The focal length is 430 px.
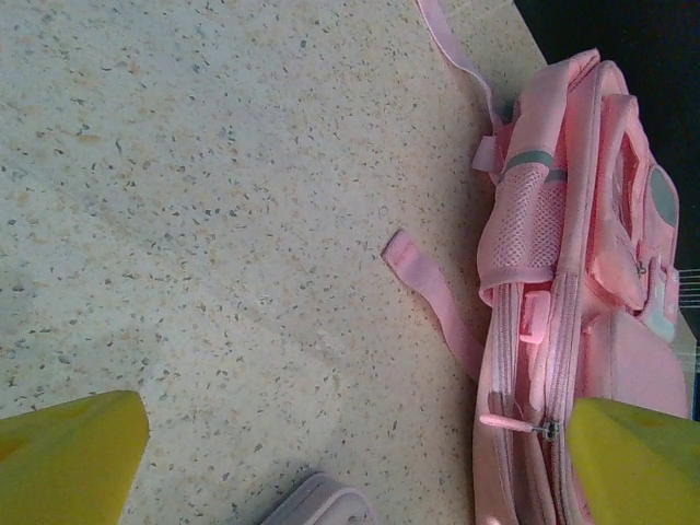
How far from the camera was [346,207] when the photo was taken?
0.825ft

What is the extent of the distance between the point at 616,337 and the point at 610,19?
306 millimetres

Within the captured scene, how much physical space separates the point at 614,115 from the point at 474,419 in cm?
24.6

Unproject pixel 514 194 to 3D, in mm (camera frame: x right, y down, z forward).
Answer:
(110, -45, 283)

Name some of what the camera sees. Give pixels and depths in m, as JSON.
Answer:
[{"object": "loose strap", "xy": [427, 290], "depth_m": 0.291}, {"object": "student bag", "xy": [580, 273], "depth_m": 0.277}]

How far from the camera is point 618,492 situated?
77mm

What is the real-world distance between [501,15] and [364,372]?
347 mm

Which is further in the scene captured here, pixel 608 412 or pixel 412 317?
pixel 412 317

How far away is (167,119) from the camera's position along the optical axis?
0.187 meters

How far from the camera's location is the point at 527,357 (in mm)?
278

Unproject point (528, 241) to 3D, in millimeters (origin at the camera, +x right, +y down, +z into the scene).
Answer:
(117, -14, 277)

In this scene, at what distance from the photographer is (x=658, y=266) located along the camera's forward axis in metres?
0.385

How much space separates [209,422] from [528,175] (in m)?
0.241

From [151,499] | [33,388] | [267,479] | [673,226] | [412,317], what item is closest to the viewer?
[33,388]

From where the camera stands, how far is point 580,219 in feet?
0.912

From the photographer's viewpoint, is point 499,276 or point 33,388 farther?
point 499,276

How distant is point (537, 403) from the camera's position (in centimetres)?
26.6

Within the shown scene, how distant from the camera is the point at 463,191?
0.329 meters
